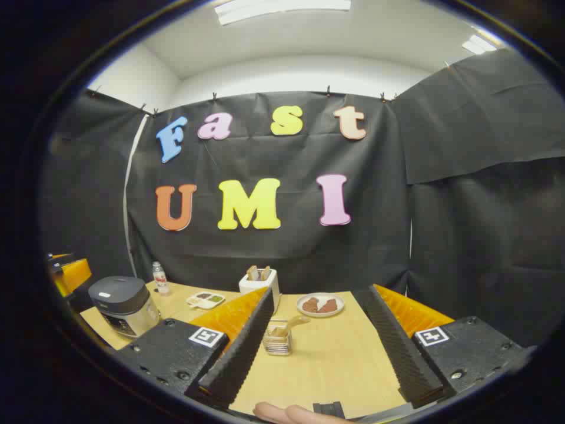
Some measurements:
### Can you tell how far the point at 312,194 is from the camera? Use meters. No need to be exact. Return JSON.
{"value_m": 1.00}

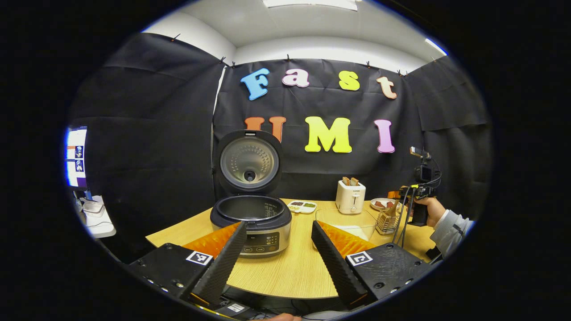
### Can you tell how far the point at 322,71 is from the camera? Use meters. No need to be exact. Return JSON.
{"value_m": 0.92}

